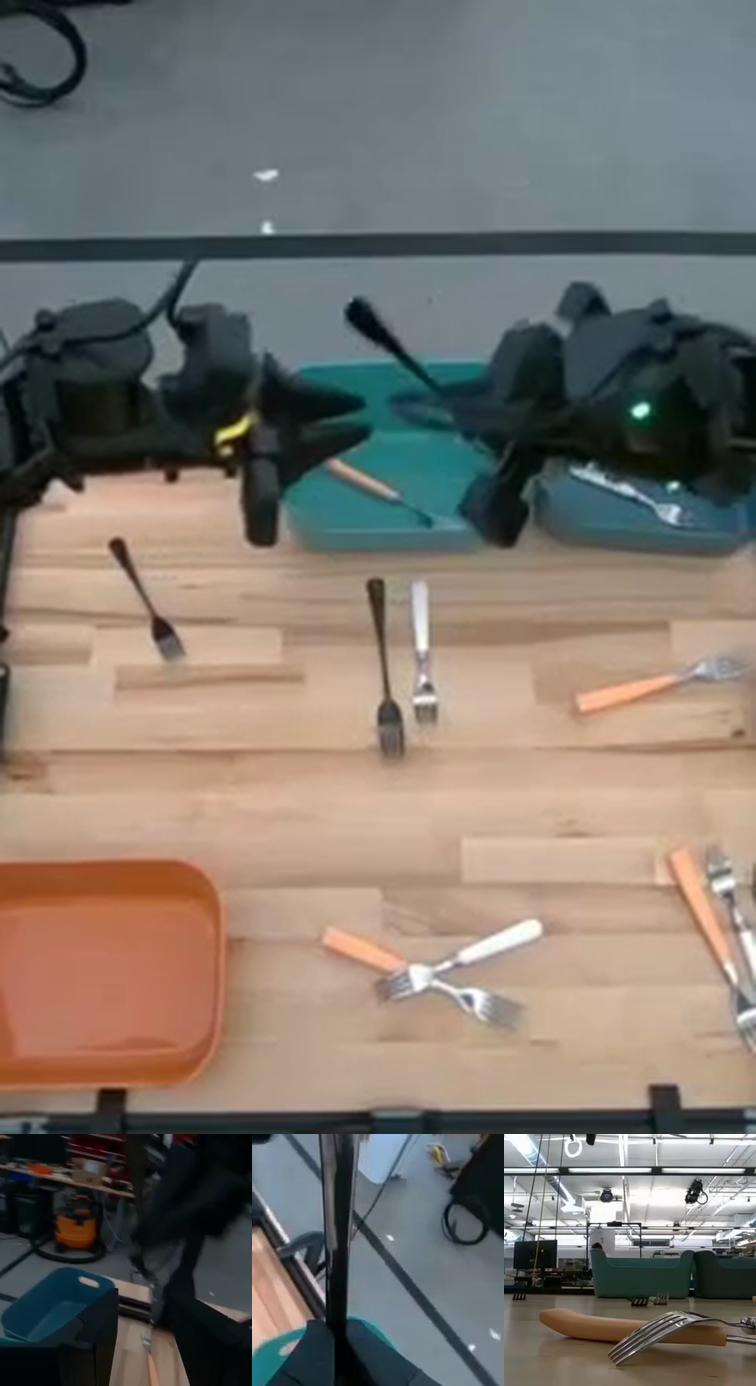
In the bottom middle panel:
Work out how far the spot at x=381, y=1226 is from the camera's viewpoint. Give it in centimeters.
I'd estimate 227.2 centimeters.
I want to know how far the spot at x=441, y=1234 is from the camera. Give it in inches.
Roughly 95.1 inches from the viewpoint.
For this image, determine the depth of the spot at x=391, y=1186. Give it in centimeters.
Roughly 260.5 centimeters from the viewpoint.
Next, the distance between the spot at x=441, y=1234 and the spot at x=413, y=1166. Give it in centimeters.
Roughly 68.6 centimeters.
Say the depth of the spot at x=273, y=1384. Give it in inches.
I'd estimate 2.6 inches.
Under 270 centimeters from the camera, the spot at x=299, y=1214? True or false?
true
